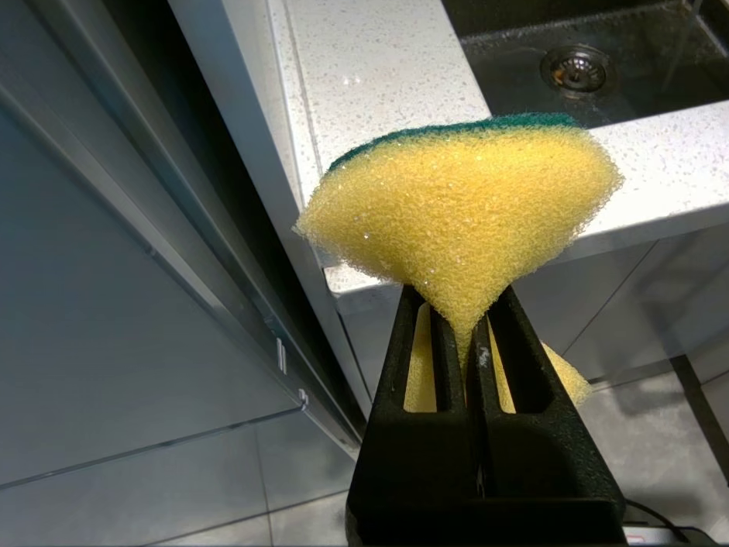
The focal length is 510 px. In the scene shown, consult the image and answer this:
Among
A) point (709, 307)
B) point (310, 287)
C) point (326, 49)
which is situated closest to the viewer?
point (310, 287)

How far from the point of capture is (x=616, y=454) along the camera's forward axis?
1.037 meters

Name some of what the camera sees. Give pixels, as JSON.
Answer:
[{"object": "sponge", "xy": [459, 217]}]

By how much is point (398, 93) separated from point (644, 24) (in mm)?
566

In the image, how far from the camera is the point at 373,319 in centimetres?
42.6

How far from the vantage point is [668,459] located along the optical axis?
1.014 meters

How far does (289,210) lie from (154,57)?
0.357ft

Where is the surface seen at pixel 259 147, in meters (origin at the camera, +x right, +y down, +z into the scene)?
(-0.049, -0.060, 0.245)

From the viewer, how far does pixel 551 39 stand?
74.6cm

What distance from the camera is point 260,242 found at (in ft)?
1.097

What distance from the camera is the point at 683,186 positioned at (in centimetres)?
36.6

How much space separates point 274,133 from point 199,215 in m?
0.053

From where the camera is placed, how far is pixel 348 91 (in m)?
0.441

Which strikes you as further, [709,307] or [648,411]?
[648,411]

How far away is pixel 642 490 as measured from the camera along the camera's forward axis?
3.250 ft

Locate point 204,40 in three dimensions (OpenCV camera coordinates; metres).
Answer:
(-0.058, -0.085, 0.191)

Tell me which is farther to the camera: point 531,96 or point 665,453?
point 665,453

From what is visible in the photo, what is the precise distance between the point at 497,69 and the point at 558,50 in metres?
0.102
